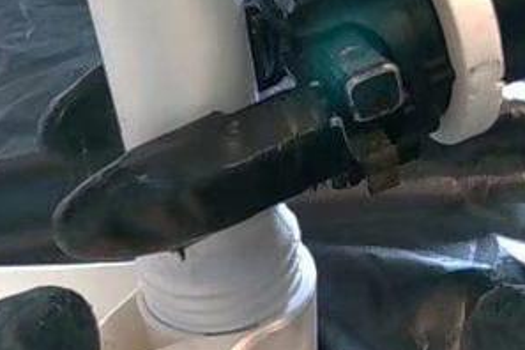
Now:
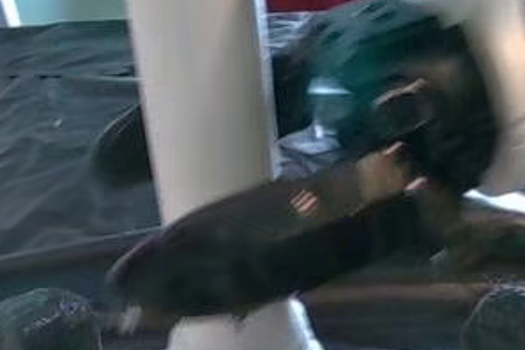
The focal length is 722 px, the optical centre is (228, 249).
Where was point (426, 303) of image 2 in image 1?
[416, 197]
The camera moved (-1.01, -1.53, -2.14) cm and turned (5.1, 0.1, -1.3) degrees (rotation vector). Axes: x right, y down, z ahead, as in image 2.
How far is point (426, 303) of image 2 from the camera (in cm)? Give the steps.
Match in image 1: (416, 197)
Lens distortion: small
With the camera's turn undone = (416, 197) rotated by (-5.1, -0.1, 1.3) degrees = (415, 266)
Parallax in y = 266 − 303 = -37 px
Pixels from centre = 266 − 249 = 17 px
Depth = (focal length × move down − pixels from centre × move ahead) / parallax = (722 × (-1.53) − 17 × (-2.14)) / (-37) = (-1104.66 − (-36.38)) / (-37) = -1068.28 / (-37) = 28.9 cm
